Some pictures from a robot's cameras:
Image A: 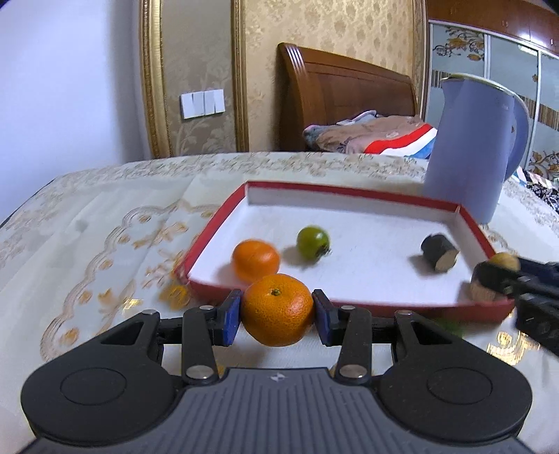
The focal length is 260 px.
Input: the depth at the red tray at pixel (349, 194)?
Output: 13.5 in from the camera.
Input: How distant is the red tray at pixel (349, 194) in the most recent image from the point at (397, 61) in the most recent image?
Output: Close to 90.0 in.
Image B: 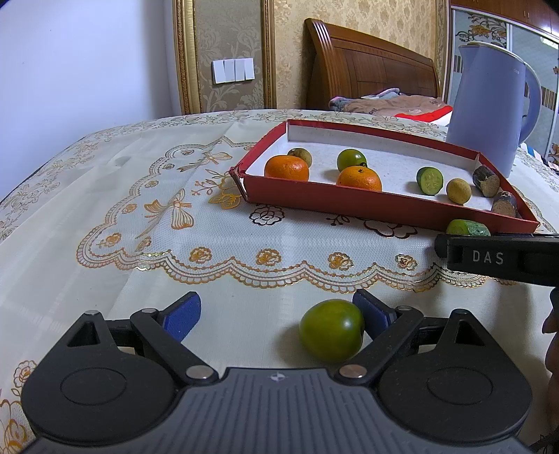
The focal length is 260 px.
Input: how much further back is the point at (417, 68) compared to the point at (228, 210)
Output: By about 53.0 in.
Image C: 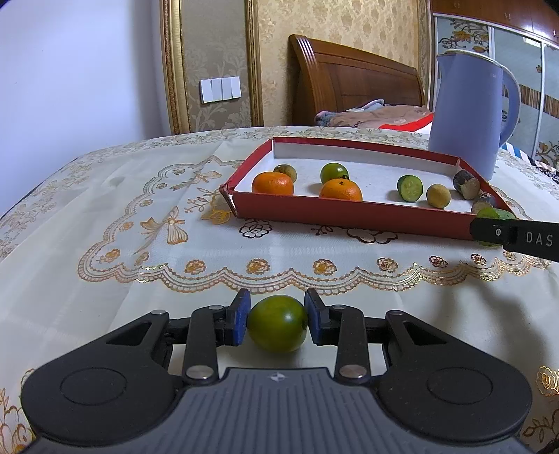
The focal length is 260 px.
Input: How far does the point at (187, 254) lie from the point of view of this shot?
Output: The depth is 8.7 in.
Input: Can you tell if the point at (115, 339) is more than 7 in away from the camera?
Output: No
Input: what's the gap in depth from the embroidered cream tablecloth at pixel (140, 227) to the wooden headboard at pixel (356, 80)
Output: 41.6 in farther.
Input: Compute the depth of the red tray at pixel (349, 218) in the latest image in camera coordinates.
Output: Somewhere near 9.5 in.
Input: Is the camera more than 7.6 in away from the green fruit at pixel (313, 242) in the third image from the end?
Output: Yes
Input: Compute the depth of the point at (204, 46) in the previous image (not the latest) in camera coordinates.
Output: Somewhere near 27.8 in.
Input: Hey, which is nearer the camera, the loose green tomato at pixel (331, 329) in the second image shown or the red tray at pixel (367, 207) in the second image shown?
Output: Closer: the loose green tomato
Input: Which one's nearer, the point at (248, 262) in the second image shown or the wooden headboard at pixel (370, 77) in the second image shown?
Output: The point at (248, 262) in the second image shown, by the look of it.
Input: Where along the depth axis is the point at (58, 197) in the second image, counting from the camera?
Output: It's 11.0 in away.
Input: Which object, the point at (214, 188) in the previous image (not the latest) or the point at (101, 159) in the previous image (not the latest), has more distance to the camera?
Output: the point at (101, 159) in the previous image (not the latest)
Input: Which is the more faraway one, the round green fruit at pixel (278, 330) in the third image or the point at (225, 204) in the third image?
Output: The point at (225, 204) in the third image is farther.
